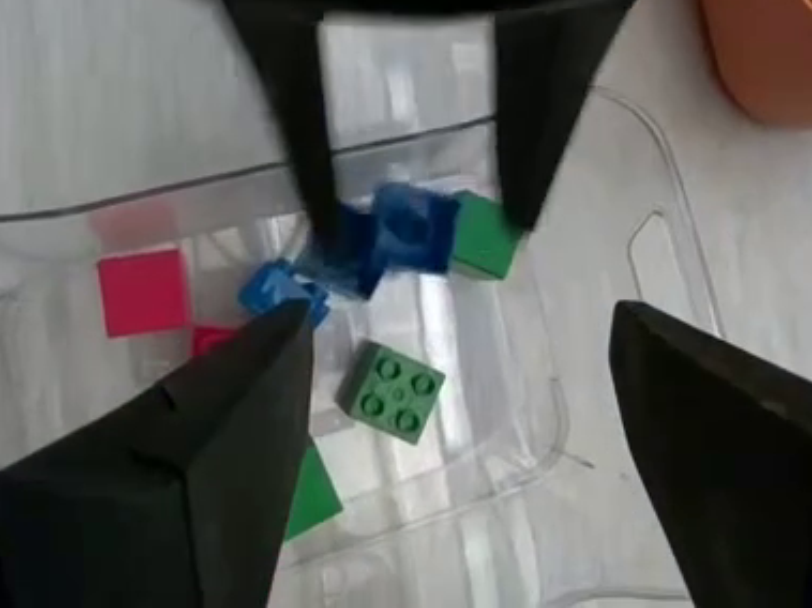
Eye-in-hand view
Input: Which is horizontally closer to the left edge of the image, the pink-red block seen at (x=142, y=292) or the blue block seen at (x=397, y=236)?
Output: The pink-red block.
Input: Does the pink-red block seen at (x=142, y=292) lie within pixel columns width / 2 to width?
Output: No.
